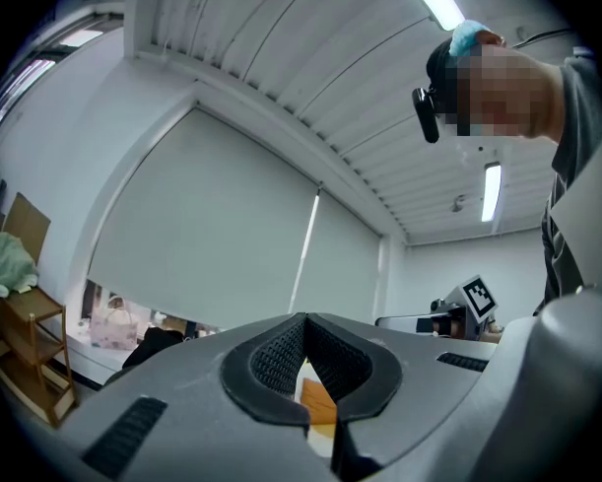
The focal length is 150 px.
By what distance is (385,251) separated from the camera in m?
2.551

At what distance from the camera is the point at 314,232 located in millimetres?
1695

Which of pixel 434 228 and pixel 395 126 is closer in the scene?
pixel 395 126

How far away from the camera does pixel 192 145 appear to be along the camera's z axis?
0.995m

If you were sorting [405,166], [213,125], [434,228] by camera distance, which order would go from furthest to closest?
[434,228]
[405,166]
[213,125]

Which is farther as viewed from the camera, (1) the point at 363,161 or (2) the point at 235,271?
(1) the point at 363,161

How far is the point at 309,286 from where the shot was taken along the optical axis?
1.535 meters

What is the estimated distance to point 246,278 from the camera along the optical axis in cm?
117.2

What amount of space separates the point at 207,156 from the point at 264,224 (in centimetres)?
80.4

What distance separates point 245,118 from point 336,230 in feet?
5.450

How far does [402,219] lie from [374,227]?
0.687 m

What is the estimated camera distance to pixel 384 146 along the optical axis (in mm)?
1458

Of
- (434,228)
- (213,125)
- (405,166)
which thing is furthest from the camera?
(434,228)

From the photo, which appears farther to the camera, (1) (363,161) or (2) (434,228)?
(2) (434,228)

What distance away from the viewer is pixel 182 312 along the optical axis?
0.835 metres

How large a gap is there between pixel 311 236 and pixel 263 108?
1.411 meters

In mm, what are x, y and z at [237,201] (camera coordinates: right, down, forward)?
(-544, -342, 1212)

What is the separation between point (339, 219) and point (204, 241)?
1.627 meters

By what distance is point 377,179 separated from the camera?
1950 millimetres

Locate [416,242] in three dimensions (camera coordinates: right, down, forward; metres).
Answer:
(2.580, 0.042, 2.874)

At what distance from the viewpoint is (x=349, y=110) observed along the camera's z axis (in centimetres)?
119.5

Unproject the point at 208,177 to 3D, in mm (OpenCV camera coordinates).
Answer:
(-769, -527, 1072)

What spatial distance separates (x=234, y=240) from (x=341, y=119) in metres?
1.620
